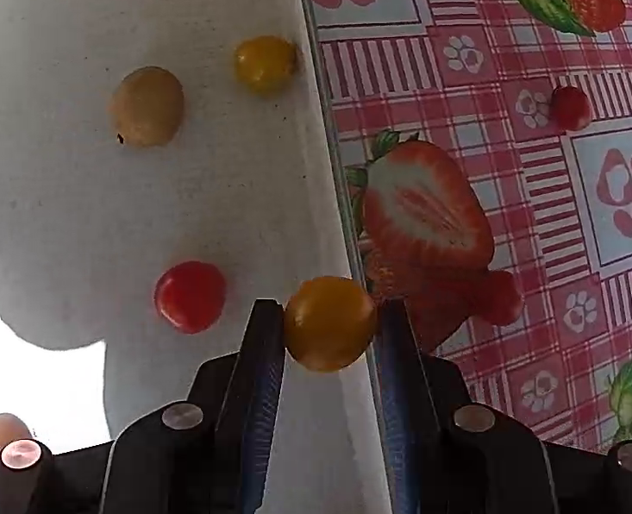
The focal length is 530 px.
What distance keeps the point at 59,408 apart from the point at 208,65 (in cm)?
13.6

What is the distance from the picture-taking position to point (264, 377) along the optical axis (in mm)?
98

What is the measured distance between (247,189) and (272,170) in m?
0.011

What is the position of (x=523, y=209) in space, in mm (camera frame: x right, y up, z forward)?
(89, 19, 215)

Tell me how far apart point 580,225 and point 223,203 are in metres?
0.157

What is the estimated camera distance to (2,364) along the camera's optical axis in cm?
16.3

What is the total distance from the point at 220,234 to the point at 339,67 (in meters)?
0.080

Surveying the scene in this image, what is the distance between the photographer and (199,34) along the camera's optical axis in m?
0.186

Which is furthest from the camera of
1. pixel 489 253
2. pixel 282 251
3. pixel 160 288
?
pixel 489 253

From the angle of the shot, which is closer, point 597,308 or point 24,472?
point 24,472

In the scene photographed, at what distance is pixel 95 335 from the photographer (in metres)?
0.172

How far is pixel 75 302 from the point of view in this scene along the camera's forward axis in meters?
0.171

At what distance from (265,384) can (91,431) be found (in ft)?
0.353

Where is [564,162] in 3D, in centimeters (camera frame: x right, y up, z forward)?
(11.3, 4.0, 22.1)

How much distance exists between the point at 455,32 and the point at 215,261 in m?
0.142

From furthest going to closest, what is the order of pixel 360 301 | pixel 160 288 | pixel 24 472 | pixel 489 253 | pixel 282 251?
pixel 489 253, pixel 282 251, pixel 160 288, pixel 360 301, pixel 24 472

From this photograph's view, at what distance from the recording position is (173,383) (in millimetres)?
177

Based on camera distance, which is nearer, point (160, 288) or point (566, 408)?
point (160, 288)

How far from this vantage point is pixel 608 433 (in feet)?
0.720

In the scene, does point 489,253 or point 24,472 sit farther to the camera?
point 489,253

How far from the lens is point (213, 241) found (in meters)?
0.184

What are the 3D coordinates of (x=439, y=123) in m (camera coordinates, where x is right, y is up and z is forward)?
(0.051, 0.054, 0.209)

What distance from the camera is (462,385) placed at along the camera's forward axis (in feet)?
0.306
